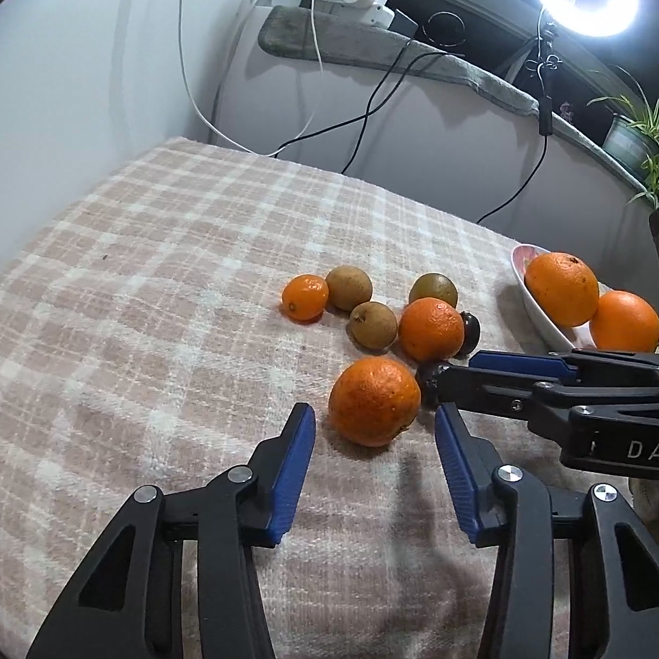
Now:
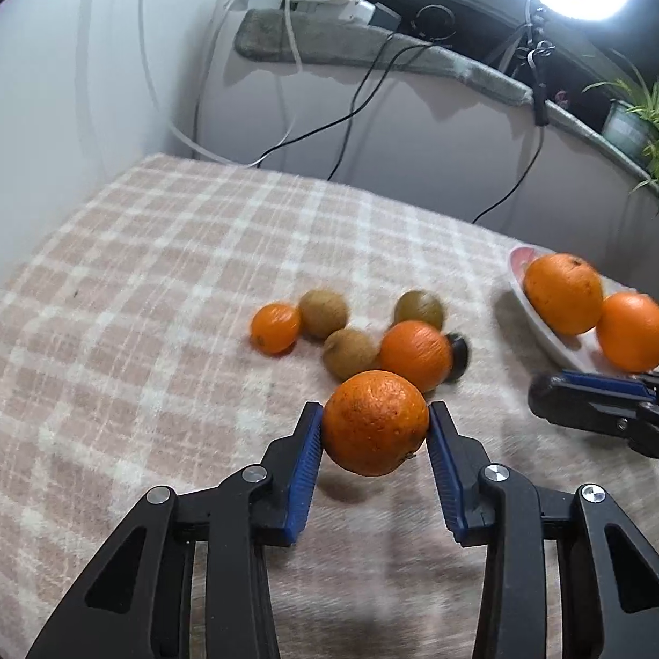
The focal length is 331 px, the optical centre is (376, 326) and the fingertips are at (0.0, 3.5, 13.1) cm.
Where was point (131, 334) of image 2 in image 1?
[165, 295]
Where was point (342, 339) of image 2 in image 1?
[368, 309]
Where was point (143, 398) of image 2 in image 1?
[177, 354]
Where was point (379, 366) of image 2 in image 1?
[395, 340]
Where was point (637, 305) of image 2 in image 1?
[628, 302]
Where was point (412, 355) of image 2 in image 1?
[432, 325]
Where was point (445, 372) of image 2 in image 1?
[460, 344]
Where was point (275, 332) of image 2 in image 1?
[308, 299]
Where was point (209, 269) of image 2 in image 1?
[238, 244]
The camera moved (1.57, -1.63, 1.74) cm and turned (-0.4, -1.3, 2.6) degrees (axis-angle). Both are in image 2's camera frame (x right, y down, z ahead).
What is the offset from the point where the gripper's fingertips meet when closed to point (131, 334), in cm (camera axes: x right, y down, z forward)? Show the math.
In image 1: (165, 295)
Lens distortion: too large to triangulate
Depth by eye ≈ 13.9 cm
Right of the camera ≈ -12.8 cm
Down from the camera ≈ 0.4 cm
Offset = (right, down, depth) − fingertips = (-12.8, 0.4, 13.9) − (0.0, 3.5, 13.1) = (-12.8, -3.1, 0.8) cm
Between the fingers? no
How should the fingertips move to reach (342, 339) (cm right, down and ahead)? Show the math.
In image 1: (368, 309)
Lens distortion: small
With the camera's turn undone = (368, 309) rotated by (0.4, 1.3, -2.6) degrees = (375, 307)
Shift in x = 375 − 342 = 33 px
Pixels from centre = 375 − 376 = -1 px
Depth = (focal length × move right − pixels from centre × move ahead) / shift = (331 × 1.57 − (-1) × 1.74) / 33 = (519.67 − (-1.74)) / 33 = 521.41 / 33 = 15.8 cm
Right of the camera = (x − centre x) × depth / focal length = (342 − 376) × 15.8 / 331 = -1.6 cm
Down from the camera = (y − centre y) × depth / focal length = (339 − 326) × 15.8 / 331 = 0.6 cm
Offset = (right, down, depth) − fingertips = (-1.6, 0.6, 15.8) − (0.0, 3.5, 13.1) = (-1.6, -2.9, 2.7) cm
Between the fingers? no
